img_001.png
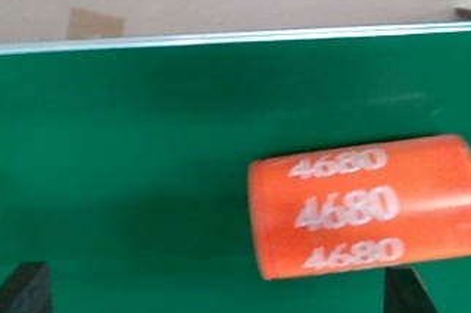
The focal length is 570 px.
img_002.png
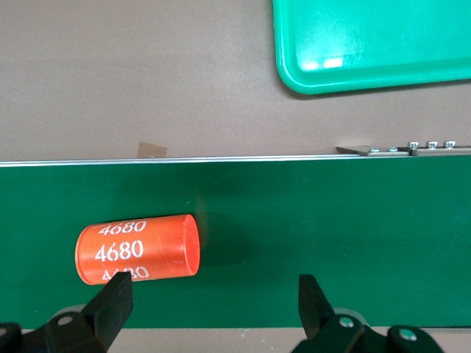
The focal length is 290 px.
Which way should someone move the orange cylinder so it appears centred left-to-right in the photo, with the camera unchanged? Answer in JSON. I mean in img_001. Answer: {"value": "left"}
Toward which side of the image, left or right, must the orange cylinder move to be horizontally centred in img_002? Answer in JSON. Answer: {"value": "right"}
